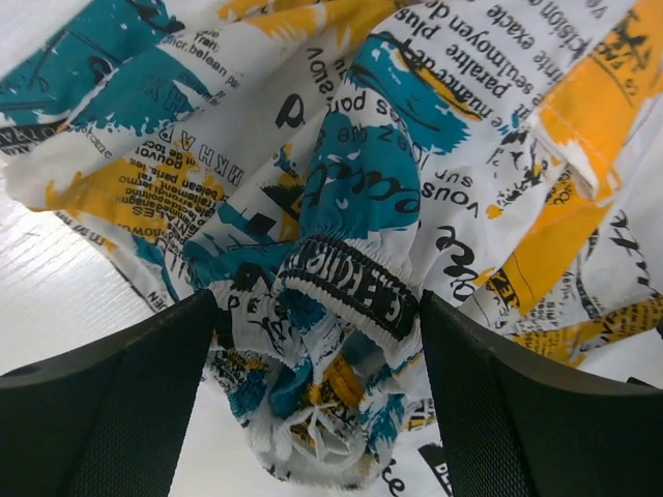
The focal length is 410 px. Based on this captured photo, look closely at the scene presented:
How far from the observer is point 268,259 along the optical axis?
15.9 centimetres

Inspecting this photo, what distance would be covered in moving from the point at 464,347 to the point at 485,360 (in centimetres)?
1.1

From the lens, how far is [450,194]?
0.150m

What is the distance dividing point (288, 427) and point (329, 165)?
0.101 m

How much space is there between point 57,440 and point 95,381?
1.2 centimetres

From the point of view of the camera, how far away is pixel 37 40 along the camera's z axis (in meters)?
0.148

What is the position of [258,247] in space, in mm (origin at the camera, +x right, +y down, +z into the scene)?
(-28, -3, 164)

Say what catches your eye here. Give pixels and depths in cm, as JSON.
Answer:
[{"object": "waistband", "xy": [347, 291], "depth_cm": 13.0}]

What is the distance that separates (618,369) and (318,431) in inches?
10.76

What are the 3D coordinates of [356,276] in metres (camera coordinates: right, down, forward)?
(0.009, 0.007, 0.131)

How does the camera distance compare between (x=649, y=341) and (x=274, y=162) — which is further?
(x=649, y=341)

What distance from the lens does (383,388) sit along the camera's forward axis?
0.149 m

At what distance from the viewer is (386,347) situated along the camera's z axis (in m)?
0.132

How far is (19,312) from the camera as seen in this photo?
0.180m

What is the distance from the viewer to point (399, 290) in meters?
0.135

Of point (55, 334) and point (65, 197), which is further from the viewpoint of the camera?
point (55, 334)

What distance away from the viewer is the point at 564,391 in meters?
0.060

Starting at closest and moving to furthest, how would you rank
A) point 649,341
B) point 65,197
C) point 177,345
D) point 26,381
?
point 26,381 → point 177,345 → point 65,197 → point 649,341
